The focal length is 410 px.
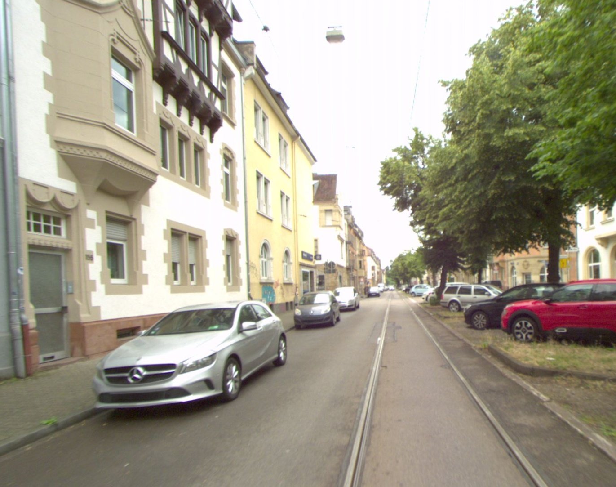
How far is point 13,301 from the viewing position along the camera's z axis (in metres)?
8.26

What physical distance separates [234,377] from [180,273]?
865 cm

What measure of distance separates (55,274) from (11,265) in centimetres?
143

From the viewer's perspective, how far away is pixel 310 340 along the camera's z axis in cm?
1351

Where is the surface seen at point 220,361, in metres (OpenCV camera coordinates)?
(-1.18, 1.67, 5.96)

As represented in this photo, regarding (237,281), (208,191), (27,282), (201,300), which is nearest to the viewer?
(27,282)

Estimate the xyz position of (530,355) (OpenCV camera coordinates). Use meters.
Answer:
(4.38, 2.16, 7.21)

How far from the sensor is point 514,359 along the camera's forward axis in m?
6.87

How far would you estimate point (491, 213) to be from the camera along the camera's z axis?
11.9 meters

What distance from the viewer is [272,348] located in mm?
8090

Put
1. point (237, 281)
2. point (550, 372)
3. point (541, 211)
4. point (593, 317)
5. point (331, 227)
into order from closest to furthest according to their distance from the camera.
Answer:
1. point (550, 372)
2. point (593, 317)
3. point (541, 211)
4. point (237, 281)
5. point (331, 227)

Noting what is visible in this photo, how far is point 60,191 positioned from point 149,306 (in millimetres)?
3830

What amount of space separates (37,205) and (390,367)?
7501mm

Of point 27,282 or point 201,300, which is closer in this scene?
point 27,282

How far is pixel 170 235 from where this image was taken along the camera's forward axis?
545 inches

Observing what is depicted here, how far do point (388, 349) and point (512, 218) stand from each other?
5.61 metres

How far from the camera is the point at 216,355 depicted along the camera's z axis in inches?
236

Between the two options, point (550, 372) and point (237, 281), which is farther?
point (237, 281)

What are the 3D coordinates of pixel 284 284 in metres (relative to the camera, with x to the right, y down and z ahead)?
(-1.24, 2.55, 25.60)

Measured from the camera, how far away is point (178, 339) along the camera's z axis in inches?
313

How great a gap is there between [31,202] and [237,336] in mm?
5162

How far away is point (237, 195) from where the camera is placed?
19.3 meters
